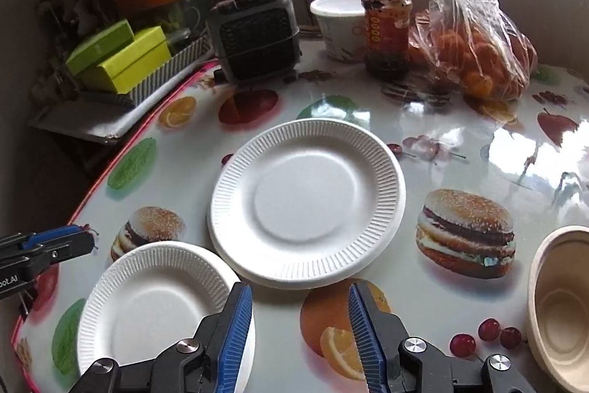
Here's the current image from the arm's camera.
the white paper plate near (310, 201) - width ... 17.4 cm
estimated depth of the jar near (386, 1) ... 26.9 cm
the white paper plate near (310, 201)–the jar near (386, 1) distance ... 26.0 cm
